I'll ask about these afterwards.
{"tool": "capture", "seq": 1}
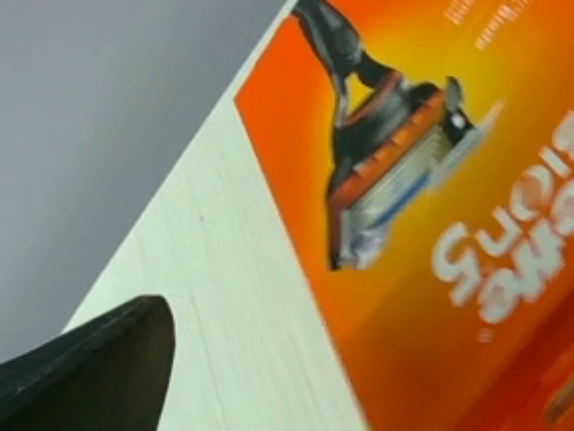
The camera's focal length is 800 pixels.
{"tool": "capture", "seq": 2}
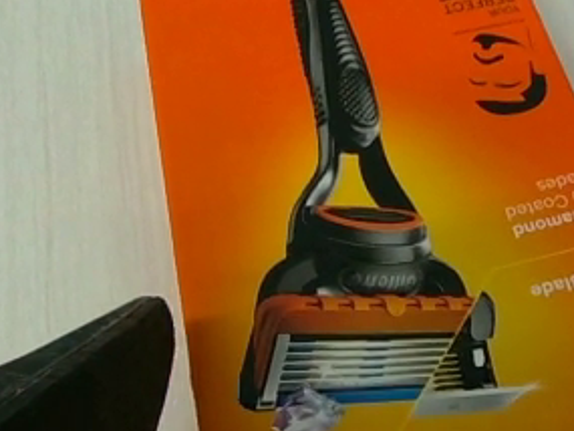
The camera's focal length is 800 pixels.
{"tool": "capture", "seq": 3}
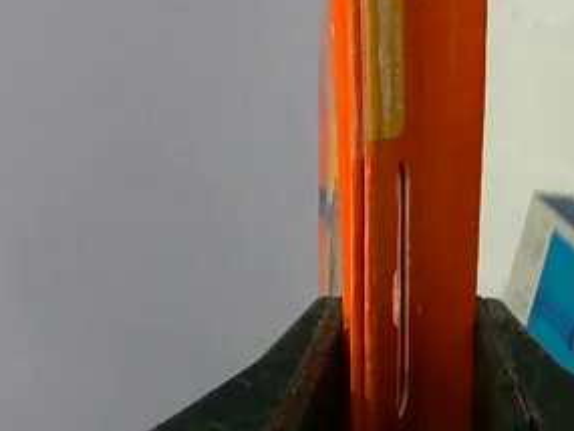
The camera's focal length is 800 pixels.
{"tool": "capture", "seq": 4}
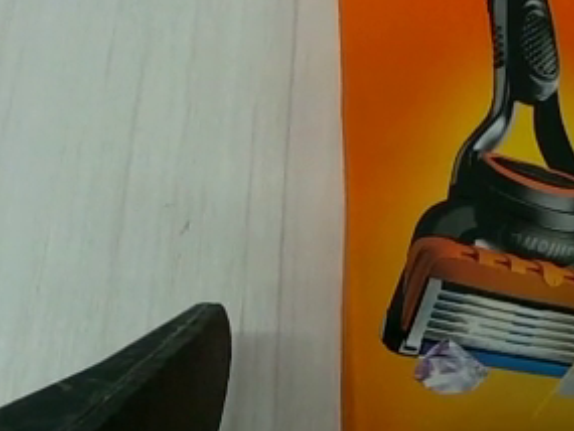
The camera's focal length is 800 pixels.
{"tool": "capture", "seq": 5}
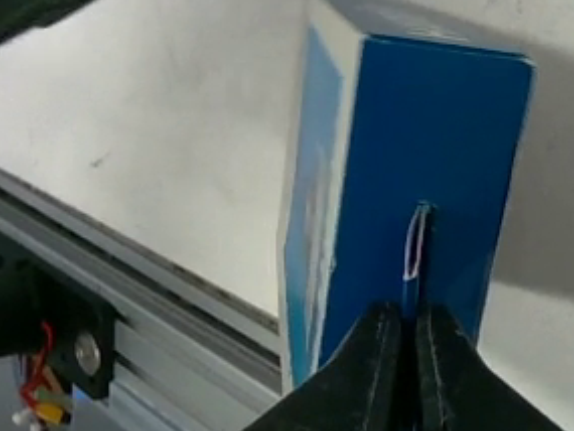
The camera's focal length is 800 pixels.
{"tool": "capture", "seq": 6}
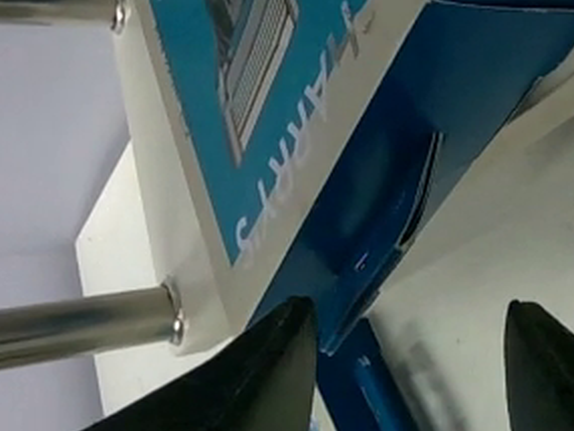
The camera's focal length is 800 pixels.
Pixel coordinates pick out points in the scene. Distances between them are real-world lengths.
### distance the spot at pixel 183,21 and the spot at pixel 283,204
71 millimetres

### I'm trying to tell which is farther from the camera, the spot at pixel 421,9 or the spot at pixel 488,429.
the spot at pixel 488,429

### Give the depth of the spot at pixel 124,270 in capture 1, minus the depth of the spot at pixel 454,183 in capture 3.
248 millimetres

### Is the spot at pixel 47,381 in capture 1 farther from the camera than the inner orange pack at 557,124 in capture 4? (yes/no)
no

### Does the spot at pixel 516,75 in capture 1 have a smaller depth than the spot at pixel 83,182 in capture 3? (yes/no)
yes

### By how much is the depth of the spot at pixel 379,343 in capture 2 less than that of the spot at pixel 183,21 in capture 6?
52 millimetres

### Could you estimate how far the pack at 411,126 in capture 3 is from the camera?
121 millimetres

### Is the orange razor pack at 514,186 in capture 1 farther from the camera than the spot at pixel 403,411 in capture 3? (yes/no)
yes

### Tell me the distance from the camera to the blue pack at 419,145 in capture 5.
147 millimetres

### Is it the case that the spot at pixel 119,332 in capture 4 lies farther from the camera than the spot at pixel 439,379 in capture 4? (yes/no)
yes

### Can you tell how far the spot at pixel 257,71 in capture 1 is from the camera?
278 millimetres

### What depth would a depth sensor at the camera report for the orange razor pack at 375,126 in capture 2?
185 millimetres

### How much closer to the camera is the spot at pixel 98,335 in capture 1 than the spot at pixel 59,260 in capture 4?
52 millimetres

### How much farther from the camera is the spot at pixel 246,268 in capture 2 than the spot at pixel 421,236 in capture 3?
45 millimetres

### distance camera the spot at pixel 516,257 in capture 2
166 millimetres

